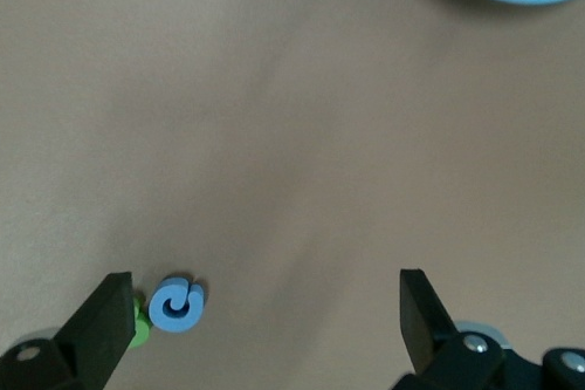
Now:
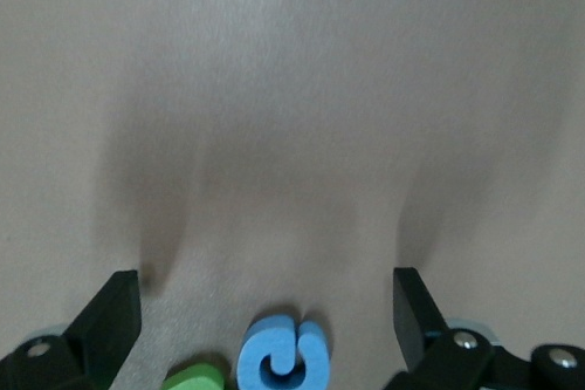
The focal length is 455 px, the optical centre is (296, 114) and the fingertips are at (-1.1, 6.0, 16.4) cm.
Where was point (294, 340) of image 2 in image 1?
[186, 293]
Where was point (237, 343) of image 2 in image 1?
[152, 287]
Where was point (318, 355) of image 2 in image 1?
[198, 303]
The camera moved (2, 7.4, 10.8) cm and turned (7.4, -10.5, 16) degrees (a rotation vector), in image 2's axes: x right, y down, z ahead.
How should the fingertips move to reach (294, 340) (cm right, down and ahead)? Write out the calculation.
Match in image 1: (186, 293)
Lens distortion: small
Corrected for the turn = (186, 293) rotated by (-7.4, 10.5, -16) degrees = (330, 374)
Shift in x = 330 − 294 = 36 px
Pixels from centre = 330 − 296 = 34 px
Depth = (focal length × move right − pixels from centre × move ahead) ÷ shift = (455 × 2 − 34 × 10.8) ÷ 36 = (910 − 367.2) ÷ 36 = 542.8 ÷ 36 = 15.1 cm
Right of the camera = (x − centre x) × depth ÷ focal length = (294 − 296) × 15.1 ÷ 455 = -0.1 cm
Down from the camera = (y − centre y) × depth ÷ focal length = (340 − 114) × 15.1 ÷ 455 = 7.5 cm
Offset = (right, down, depth) − fingertips = (-0.1, 7.5, 15.1) − (-1.1, 6.0, 16.4) = (1.0, 1.5, -1.3) cm
Between the fingers? maybe
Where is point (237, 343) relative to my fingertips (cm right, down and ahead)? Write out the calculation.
Match in image 1: (152, 287)
Lens distortion: small
Corrected for the turn = (152, 287) rotated by (-7.4, 10.5, -16) degrees = (295, 374)
Shift in x = 295 − 237 = 58 px
Pixels from centre = 295 − 296 = -1 px
Depth = (focal length × move right − pixels from centre × move ahead) ÷ shift = (455 × 2 − (-1) × 10.8) ÷ 58 = (910 − (-10.8)) ÷ 58 = 920.8 ÷ 58 = 15.9 cm
Right of the camera = (x − centre x) × depth ÷ focal length = (237 − 296) × 15.9 ÷ 455 = -2.1 cm
Down from the camera = (y − centre y) × depth ÷ focal length = (343 − 114) × 15.9 ÷ 455 = 8.0 cm
Offset = (right, down, depth) − fingertips = (-2.1, 8.0, 15.9) − (-1.1, 6.0, 16.4) = (-1.0, 2.0, -0.5) cm
Between the fingers? no
